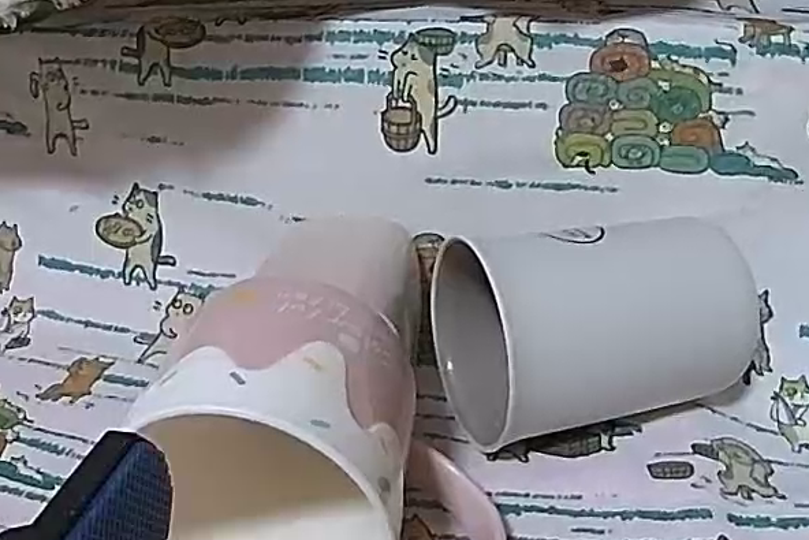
To grasp the white paper cup at (560, 331), what opening width is needed?
1) 20.1 cm
2) 10.1 cm
3) 7.1 cm
4) 14.2 cm
Answer: 3)
At what distance from the camera does the white paper cup at (560, 331) appear?
1) 28.4 cm
2) 14.4 cm
Answer: 1)
What is the length of the white paper cup at (560, 331) at its widest or tallest, whichever is longer?
1) 48.0 cm
2) 20.3 cm
3) 31.2 cm
4) 13.2 cm
Answer: 4)
